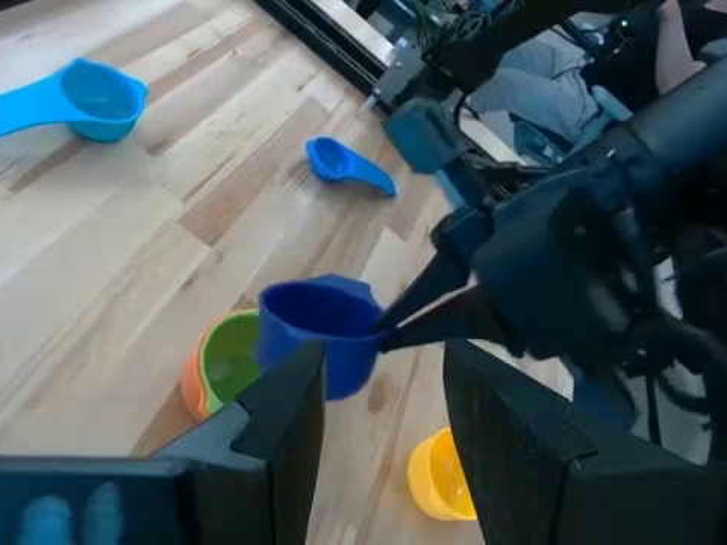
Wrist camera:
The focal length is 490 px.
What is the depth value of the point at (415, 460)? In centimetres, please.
41.9
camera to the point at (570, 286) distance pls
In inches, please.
6.7
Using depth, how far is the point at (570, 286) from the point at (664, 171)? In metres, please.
0.068
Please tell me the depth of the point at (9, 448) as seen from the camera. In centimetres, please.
27.9
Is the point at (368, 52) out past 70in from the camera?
nope
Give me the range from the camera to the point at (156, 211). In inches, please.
16.3
